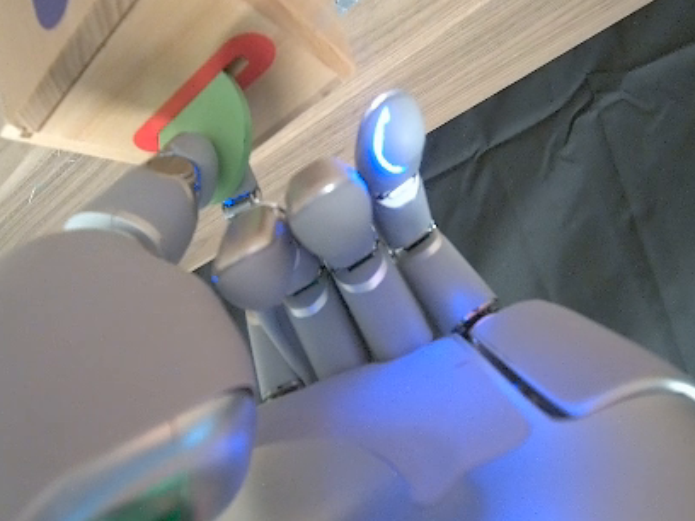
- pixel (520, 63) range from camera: 40.5 cm
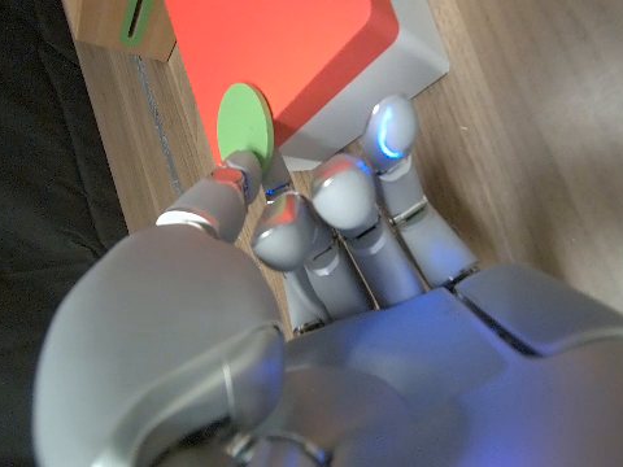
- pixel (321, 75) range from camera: 11.4 cm
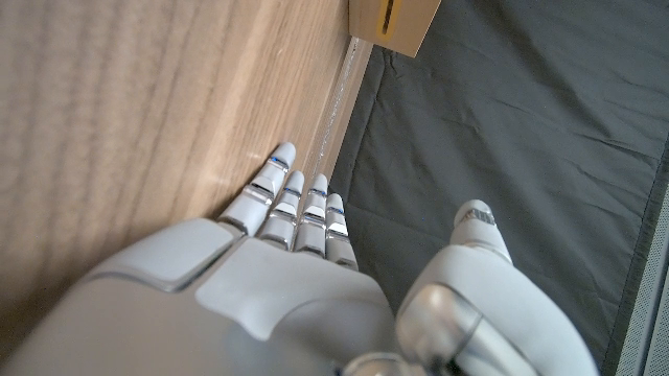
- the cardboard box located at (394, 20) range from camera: 25.0 cm
